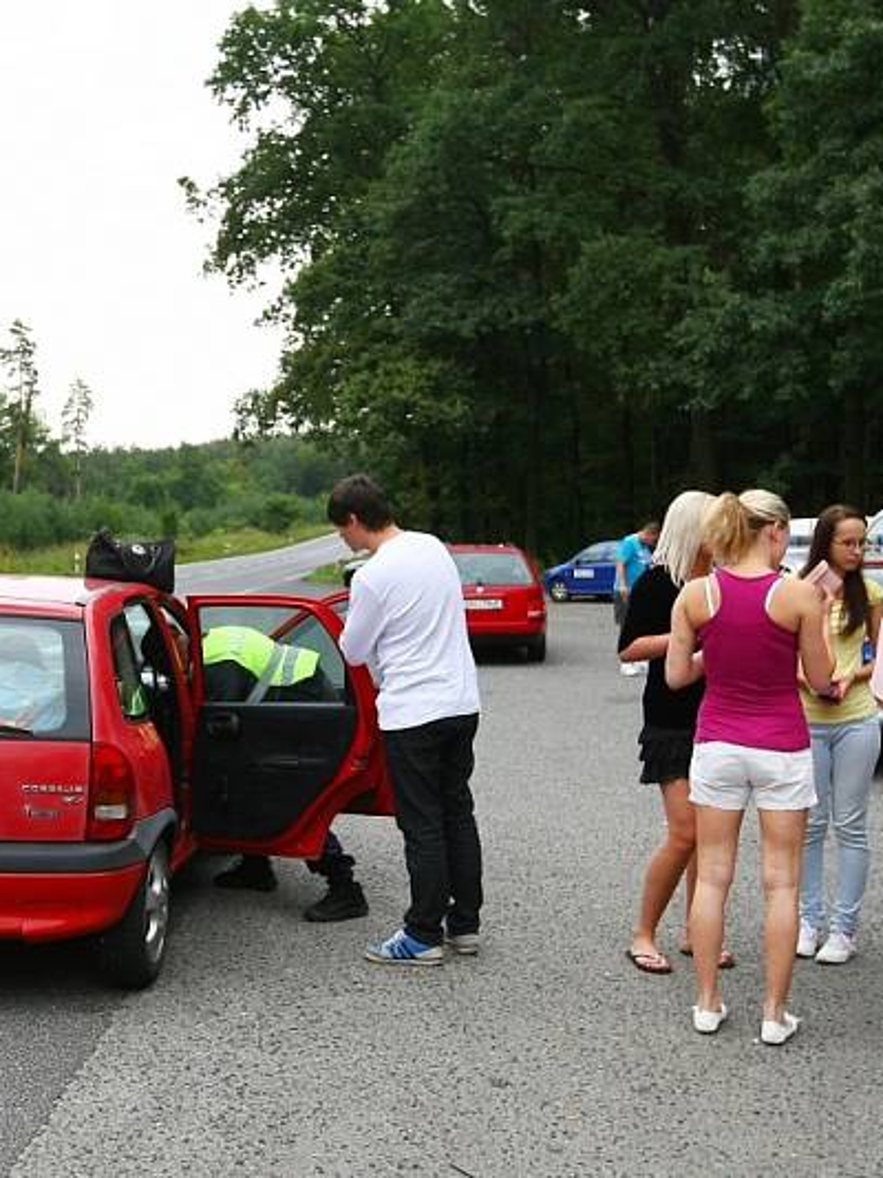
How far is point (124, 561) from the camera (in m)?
6.61
